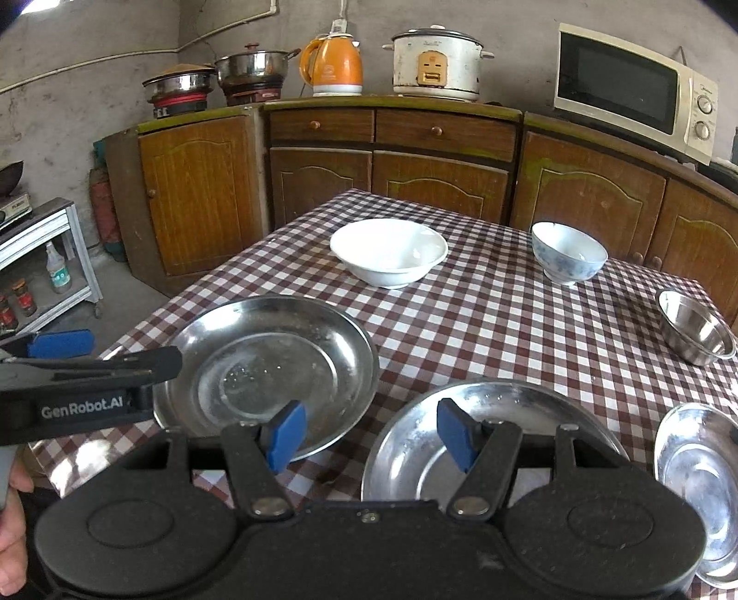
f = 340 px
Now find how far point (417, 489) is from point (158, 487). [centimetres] 21.0 cm.
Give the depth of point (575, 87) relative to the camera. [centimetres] 57.3 cm.
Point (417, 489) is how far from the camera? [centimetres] 22.8 cm.
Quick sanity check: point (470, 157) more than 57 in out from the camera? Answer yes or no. No.
